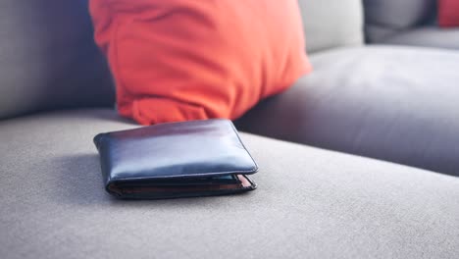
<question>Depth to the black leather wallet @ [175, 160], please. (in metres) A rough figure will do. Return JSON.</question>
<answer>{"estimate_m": 0.62}</answer>
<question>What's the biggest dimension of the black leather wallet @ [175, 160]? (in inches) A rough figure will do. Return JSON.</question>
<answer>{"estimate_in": 4}</answer>
